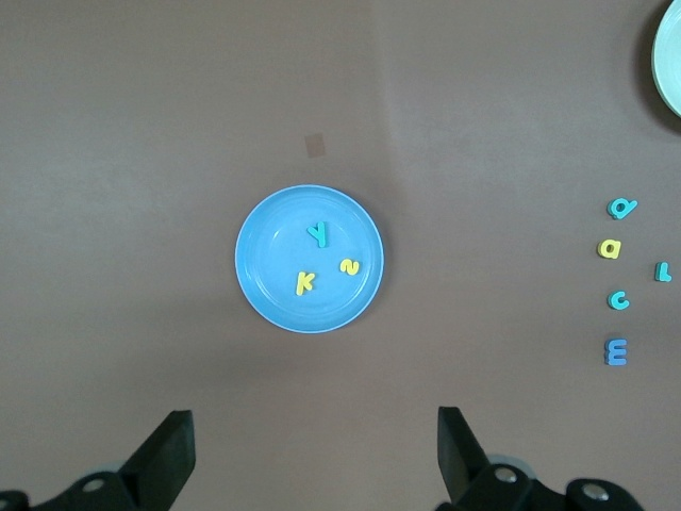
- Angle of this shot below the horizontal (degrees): 83
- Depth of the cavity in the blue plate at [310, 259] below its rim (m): 0.017
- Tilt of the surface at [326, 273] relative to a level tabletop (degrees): 1
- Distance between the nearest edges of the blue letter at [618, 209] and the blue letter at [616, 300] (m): 0.095
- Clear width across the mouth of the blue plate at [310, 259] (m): 0.187
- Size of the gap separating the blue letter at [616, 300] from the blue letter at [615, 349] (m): 0.042
